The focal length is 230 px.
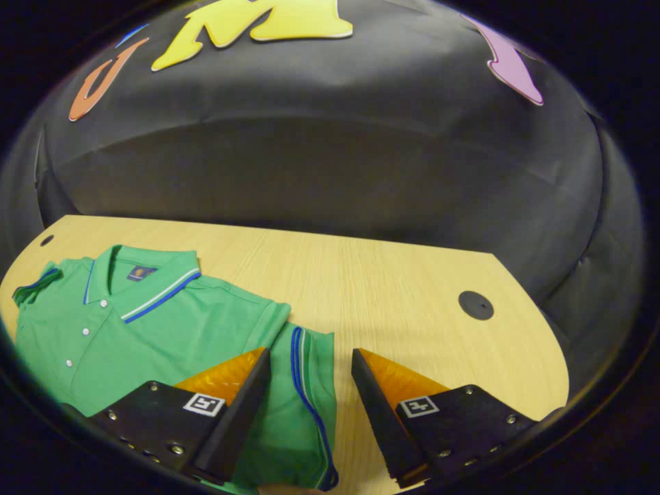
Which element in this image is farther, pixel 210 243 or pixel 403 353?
pixel 210 243

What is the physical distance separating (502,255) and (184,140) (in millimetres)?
633

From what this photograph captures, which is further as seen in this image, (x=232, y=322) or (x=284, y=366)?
(x=232, y=322)

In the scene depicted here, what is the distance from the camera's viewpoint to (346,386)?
0.437ft

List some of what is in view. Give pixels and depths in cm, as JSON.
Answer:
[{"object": "table", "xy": [394, 295], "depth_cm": 22.1}, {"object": "shirt", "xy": [147, 330], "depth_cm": 13.2}]

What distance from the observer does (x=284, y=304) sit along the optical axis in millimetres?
191

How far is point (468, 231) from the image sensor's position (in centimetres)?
33.8

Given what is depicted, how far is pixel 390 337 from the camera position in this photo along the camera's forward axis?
173 mm

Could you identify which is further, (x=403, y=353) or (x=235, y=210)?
(x=235, y=210)

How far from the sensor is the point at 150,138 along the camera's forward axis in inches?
8.76

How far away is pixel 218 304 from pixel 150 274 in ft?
0.336

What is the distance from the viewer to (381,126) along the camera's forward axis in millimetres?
240

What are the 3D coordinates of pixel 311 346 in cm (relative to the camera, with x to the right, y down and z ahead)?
(-1.3, 9.1, 16.1)

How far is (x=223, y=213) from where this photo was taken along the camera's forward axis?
0.320 m

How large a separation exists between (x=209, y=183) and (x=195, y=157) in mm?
53

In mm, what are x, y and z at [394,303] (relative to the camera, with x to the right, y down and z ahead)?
(67, 64, 212)

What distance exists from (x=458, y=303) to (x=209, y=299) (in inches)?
10.61

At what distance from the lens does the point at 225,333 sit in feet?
0.499
